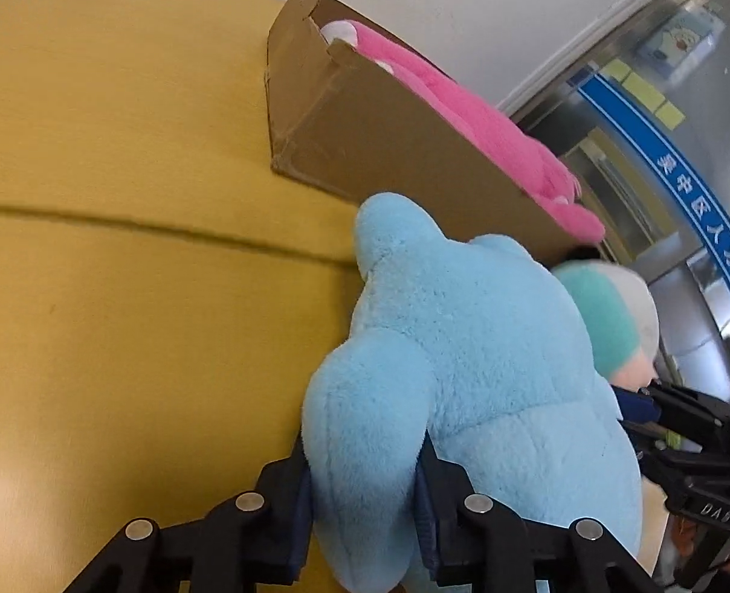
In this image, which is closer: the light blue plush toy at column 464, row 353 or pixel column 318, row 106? The light blue plush toy at column 464, row 353 is nearer the lens.
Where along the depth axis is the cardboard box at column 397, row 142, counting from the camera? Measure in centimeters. Its depth is about 22.1 centimeters.
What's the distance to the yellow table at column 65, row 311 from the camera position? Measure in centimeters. Approximately 10.3 centimeters.
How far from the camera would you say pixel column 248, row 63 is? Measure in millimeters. Its depth is about 303 millimeters.
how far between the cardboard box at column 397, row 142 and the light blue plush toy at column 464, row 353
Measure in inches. I get 6.4 inches.
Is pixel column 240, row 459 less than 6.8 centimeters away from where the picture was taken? No.
